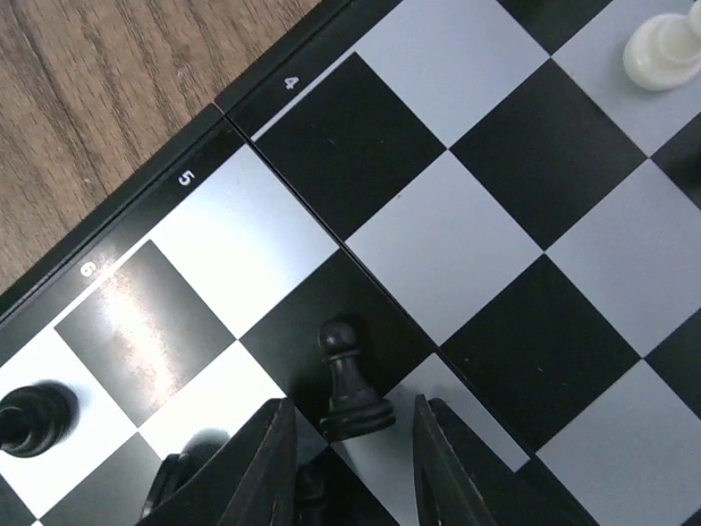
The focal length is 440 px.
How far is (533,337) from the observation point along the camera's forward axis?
0.323 ft

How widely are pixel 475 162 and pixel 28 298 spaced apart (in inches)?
4.32

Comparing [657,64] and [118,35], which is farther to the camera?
[118,35]

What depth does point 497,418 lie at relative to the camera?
9.8cm

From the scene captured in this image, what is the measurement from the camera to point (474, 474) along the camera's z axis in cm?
6.2

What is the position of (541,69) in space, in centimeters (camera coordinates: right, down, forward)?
(4.3, -4.4, 10.0)

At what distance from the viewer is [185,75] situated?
4.75 inches

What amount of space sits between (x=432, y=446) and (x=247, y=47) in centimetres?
10.9

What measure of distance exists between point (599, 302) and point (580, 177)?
0.092 ft

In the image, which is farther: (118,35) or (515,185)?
(118,35)

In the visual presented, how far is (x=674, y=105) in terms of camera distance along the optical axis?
99 mm

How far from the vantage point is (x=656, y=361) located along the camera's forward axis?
0.097 m

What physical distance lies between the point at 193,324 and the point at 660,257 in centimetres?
10.6

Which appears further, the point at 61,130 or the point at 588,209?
the point at 61,130

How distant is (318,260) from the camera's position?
101 millimetres

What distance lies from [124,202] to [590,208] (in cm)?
10.7

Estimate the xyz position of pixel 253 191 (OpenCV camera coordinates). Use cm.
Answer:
(-2.2, -1.7, 10.2)

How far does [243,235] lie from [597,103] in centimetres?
8.6

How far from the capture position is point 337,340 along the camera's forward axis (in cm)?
9.4

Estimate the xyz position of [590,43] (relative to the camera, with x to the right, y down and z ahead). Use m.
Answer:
(0.054, -0.050, 0.100)

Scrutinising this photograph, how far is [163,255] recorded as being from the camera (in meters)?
0.103
